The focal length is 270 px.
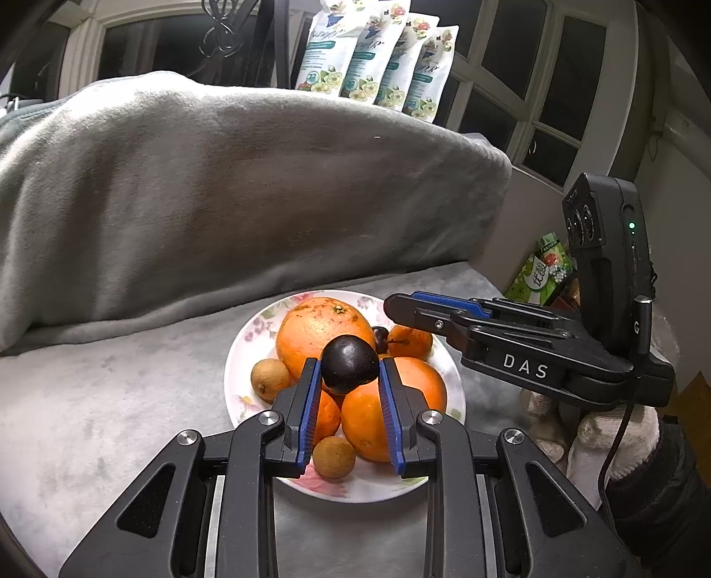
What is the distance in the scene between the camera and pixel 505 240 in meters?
0.51

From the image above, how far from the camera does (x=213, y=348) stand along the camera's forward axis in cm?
20.7

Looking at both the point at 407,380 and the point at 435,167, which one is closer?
the point at 407,380

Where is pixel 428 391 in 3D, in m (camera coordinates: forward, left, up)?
(0.151, -0.046, -0.057)

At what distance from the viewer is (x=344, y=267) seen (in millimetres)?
308

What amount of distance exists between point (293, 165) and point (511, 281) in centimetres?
71.2

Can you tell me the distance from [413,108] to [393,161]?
0.27 m

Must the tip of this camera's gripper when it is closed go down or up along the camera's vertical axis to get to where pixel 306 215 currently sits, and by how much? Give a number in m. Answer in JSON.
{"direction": "up", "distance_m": 0.107}

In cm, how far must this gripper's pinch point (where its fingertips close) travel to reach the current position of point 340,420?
5.3

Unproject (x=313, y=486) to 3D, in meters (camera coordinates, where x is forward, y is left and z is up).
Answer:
(0.125, 0.021, -0.107)

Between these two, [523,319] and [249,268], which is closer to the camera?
[523,319]

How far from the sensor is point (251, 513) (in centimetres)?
4.3

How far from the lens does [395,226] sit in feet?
1.00

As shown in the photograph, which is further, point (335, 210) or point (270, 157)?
point (335, 210)

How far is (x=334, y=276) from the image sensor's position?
30.8cm

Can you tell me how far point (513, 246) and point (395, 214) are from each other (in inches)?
16.55

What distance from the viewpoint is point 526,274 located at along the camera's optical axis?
64.5 cm

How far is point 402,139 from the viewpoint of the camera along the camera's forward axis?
23.1 centimetres

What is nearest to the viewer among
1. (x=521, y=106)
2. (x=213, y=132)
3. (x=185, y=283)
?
(x=213, y=132)

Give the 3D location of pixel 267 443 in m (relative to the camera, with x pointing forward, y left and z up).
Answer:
(0.071, 0.025, -0.044)

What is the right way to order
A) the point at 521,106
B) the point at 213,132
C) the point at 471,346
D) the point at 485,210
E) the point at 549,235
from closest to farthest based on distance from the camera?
1. the point at 471,346
2. the point at 213,132
3. the point at 485,210
4. the point at 549,235
5. the point at 521,106

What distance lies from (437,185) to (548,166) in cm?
178.3

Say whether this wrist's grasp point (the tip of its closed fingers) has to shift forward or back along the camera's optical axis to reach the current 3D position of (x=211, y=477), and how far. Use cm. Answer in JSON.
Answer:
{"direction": "back", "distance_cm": 6.7}

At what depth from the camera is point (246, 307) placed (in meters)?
0.25

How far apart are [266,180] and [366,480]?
0.22m

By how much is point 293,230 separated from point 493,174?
0.955 ft

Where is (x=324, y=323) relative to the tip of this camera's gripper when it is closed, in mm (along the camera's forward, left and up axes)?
(49, 17, 16)
